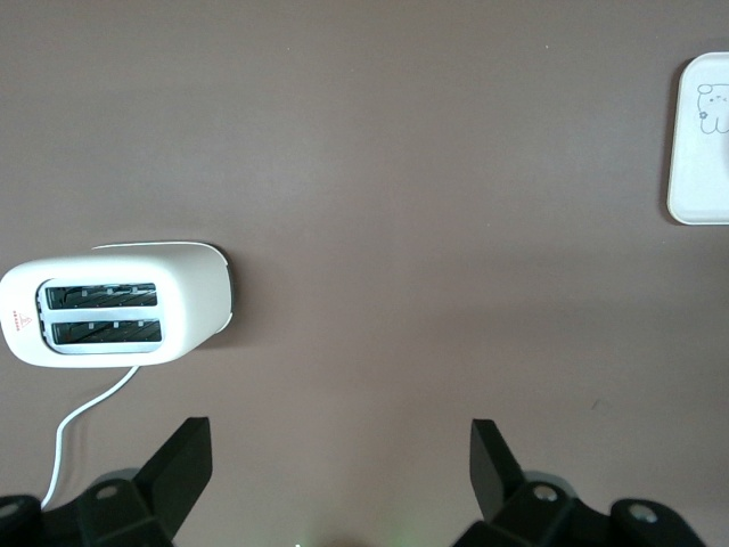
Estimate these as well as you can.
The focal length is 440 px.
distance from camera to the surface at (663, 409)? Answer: about 65.6 cm
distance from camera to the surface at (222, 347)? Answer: about 66.1 cm
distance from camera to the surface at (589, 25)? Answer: about 57.7 cm
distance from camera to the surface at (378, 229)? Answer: about 62.7 cm
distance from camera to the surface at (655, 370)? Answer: about 64.7 cm
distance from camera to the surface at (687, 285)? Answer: about 62.6 cm
